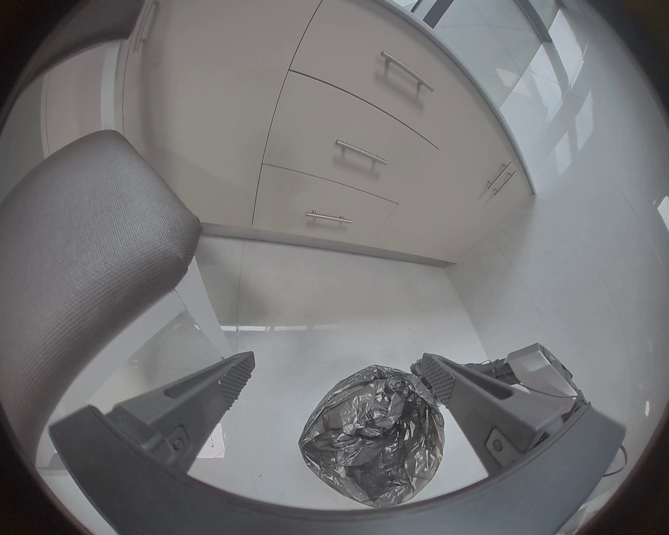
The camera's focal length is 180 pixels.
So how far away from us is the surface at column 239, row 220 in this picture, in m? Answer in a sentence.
The camera is separated from the surface at column 239, row 220 by 0.52 meters.
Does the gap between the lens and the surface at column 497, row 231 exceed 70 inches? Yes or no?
No
